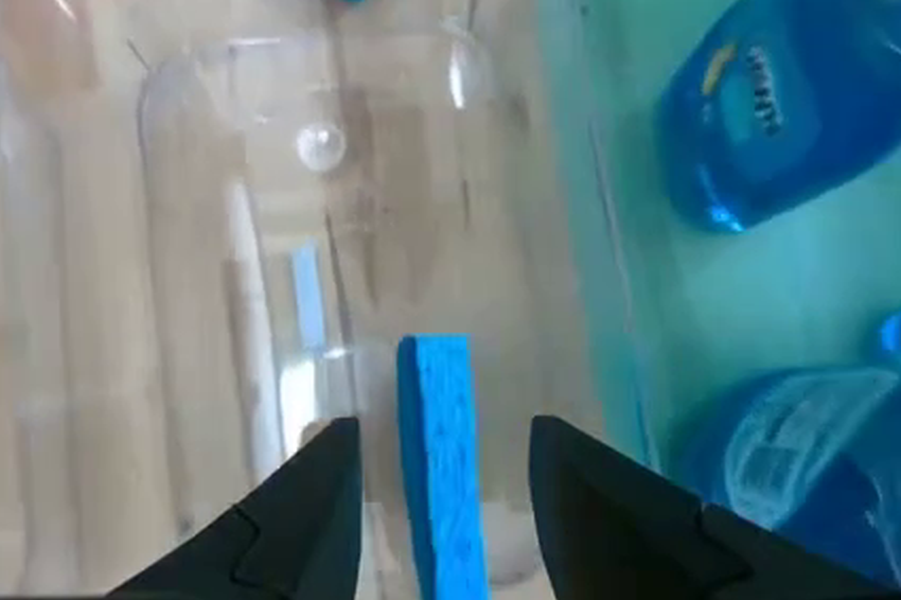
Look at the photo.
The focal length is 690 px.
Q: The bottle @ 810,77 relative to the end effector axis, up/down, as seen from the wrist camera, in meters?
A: up: 0.057
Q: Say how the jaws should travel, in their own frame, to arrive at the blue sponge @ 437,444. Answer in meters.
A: left: 0.001, down: 0.023, forward: 0.045
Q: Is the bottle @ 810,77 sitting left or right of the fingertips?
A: right
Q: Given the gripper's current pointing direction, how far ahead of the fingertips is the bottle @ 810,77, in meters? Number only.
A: 0.095
